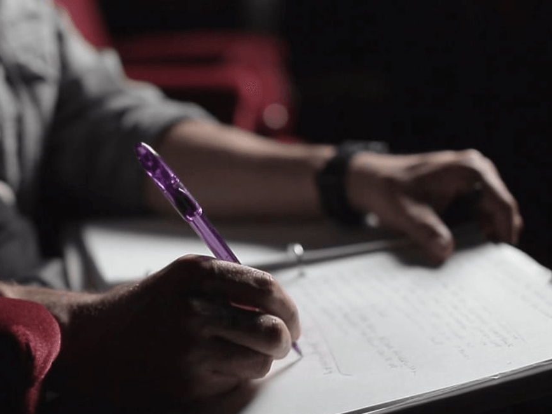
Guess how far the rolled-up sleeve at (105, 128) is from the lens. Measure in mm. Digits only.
776

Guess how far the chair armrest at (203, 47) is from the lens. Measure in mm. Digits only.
1140

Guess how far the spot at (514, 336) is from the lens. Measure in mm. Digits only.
507

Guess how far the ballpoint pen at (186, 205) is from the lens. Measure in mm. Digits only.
508

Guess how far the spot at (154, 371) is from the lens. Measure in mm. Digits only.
490

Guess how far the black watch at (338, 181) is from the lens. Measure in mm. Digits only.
675

